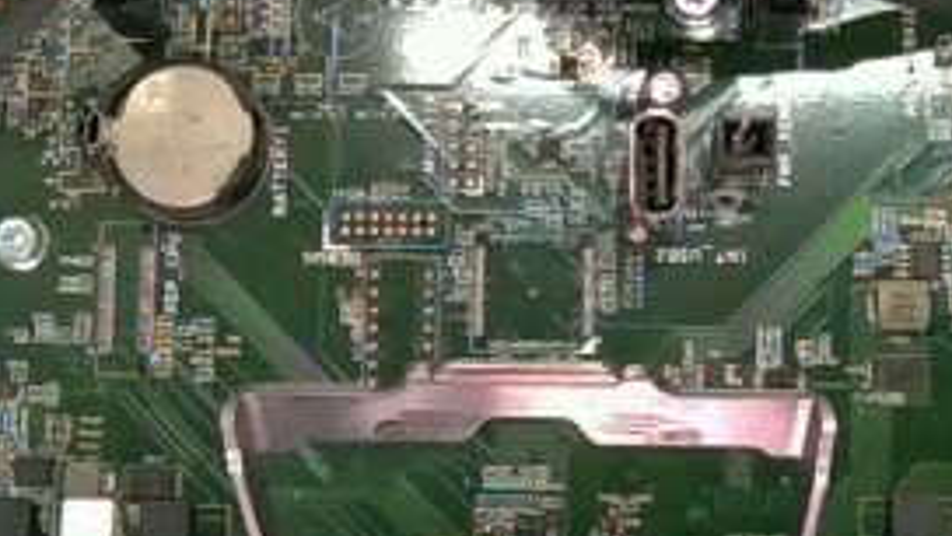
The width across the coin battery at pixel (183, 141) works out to 0.8 inches.
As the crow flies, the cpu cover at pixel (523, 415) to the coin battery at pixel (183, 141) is 2.4 inches.
